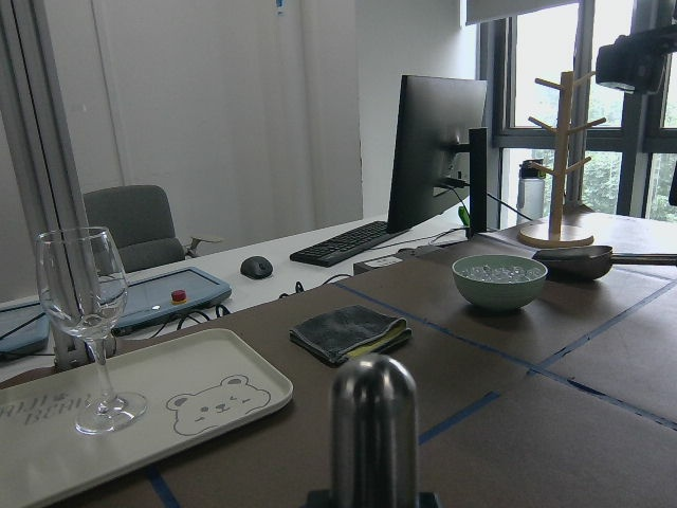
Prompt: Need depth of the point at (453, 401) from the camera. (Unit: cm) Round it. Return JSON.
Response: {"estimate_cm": 51}

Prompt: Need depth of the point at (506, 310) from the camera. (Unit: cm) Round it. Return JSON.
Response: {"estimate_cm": 71}

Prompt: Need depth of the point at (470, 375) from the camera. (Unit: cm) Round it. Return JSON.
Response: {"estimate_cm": 56}

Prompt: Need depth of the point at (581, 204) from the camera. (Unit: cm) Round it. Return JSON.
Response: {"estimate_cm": 130}

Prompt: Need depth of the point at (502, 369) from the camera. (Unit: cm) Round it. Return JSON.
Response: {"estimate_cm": 57}

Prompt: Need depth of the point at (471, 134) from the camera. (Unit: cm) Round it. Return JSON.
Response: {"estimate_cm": 116}

